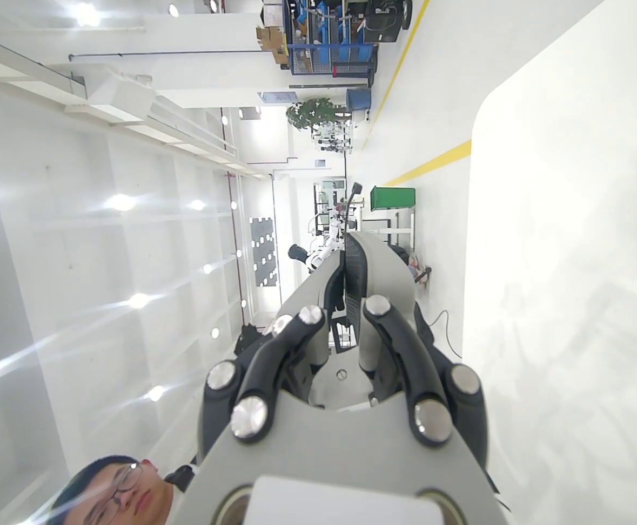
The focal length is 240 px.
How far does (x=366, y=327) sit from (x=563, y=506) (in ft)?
1.168

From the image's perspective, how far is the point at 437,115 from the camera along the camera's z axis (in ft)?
6.065

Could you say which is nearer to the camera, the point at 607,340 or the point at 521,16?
the point at 607,340

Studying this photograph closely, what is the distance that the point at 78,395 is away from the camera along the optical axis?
377.3 cm

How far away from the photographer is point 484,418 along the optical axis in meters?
0.061

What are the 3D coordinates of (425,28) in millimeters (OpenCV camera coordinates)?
(988, -2165, 1994)

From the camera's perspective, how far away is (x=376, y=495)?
1.94 inches

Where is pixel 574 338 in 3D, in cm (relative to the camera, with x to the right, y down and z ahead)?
(24.8, 7.3, 21.3)

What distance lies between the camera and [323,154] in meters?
6.444

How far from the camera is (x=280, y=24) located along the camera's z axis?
3.703 m

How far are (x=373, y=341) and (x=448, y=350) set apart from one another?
2.157 meters

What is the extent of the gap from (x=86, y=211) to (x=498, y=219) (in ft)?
16.880

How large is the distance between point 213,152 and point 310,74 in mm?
2894

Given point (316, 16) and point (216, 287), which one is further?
point (216, 287)

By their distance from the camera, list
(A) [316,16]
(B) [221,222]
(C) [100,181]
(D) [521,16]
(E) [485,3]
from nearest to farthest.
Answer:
(D) [521,16] < (E) [485,3] < (A) [316,16] < (C) [100,181] < (B) [221,222]

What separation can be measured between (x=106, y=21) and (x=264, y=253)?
5.148m

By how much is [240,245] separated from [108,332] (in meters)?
3.513

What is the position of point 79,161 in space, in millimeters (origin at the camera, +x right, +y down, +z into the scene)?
(-3465, -1499, 3833)

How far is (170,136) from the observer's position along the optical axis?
4.834m

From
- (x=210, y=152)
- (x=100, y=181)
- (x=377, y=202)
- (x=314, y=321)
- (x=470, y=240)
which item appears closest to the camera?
(x=314, y=321)

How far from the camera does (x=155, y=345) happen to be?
475.4 cm

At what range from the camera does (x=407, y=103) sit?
101.25 inches

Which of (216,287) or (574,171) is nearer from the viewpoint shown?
(574,171)
